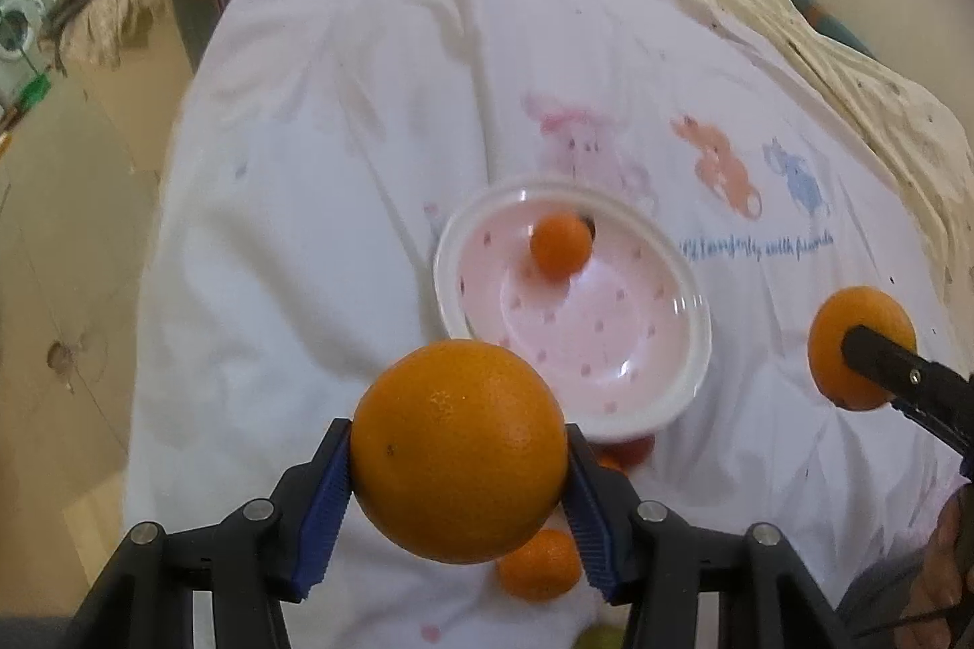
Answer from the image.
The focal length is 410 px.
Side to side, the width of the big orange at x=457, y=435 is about 0.06 m.
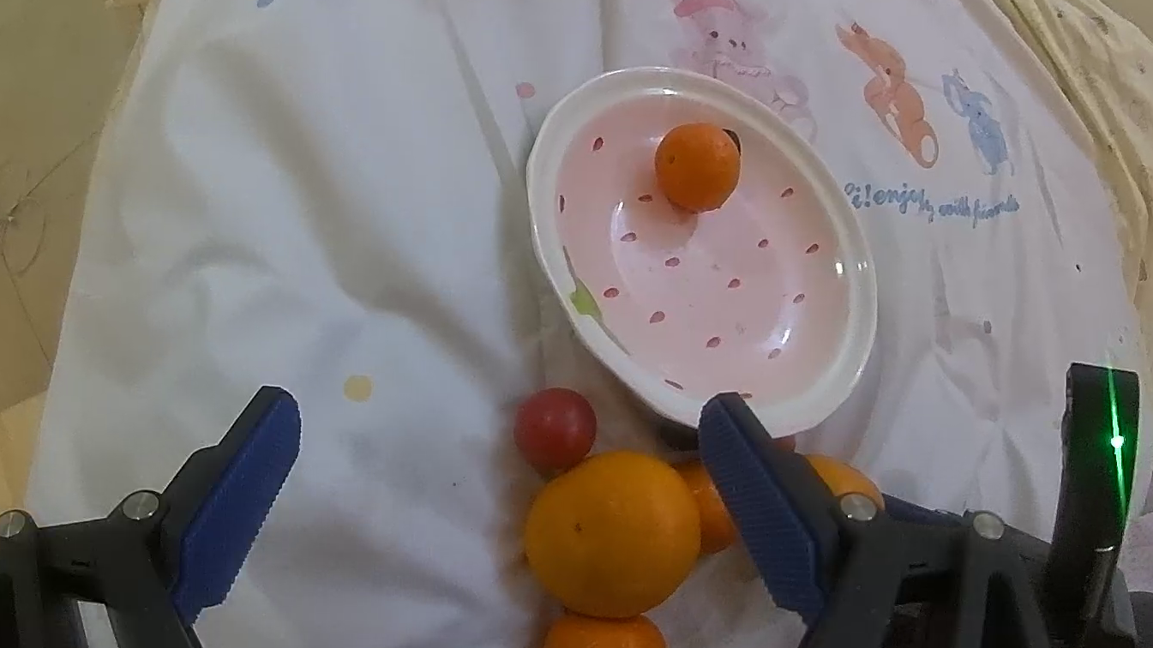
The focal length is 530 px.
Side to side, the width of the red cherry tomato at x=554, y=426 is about 0.03 m.
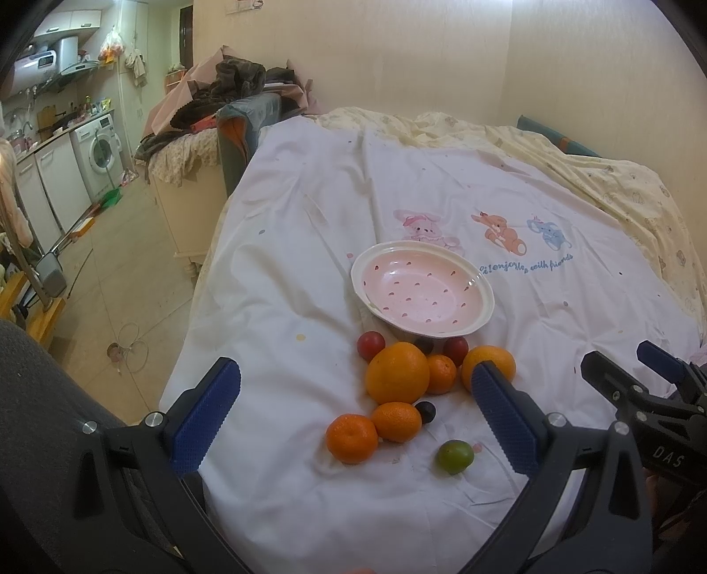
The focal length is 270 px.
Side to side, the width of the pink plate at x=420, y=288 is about 0.20 m.
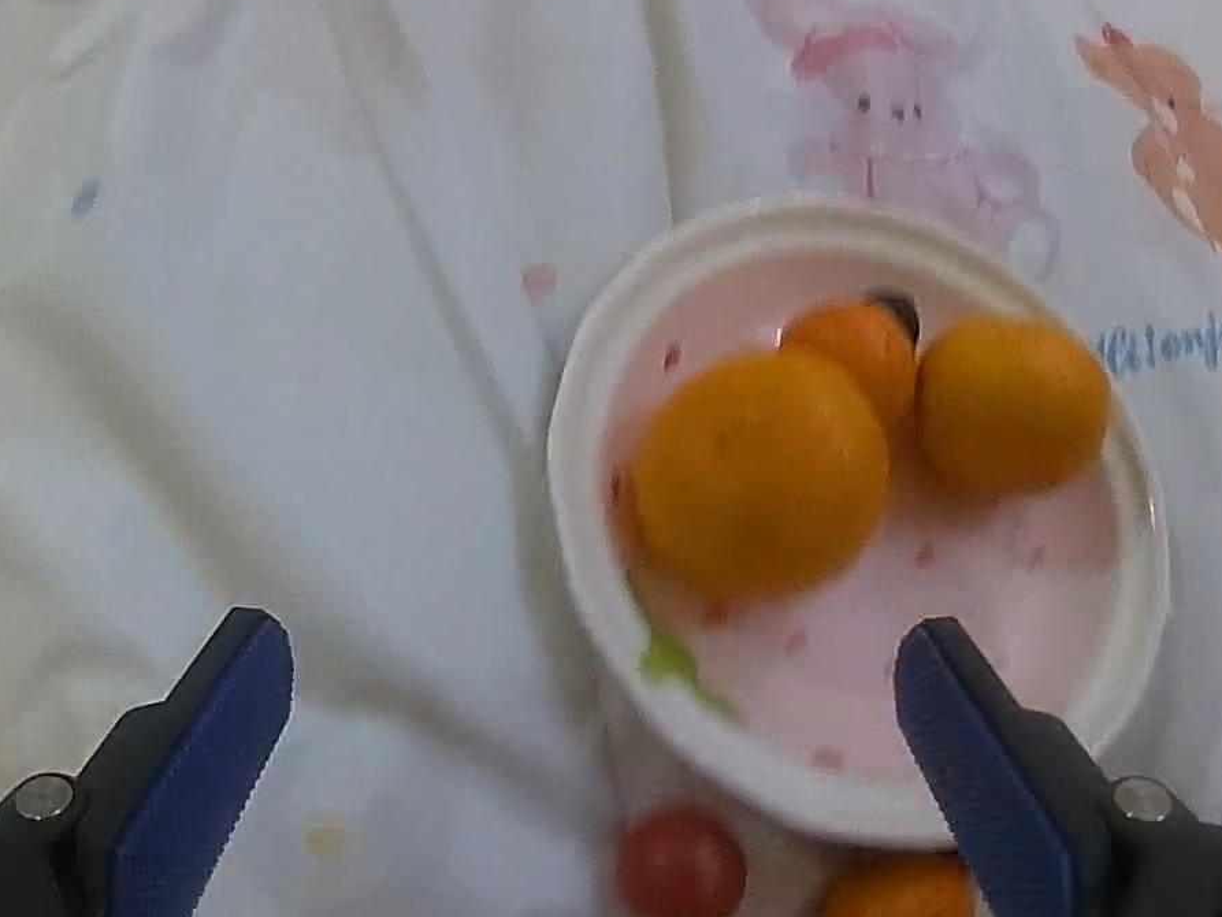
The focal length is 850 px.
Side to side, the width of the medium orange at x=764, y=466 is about 0.06 m.
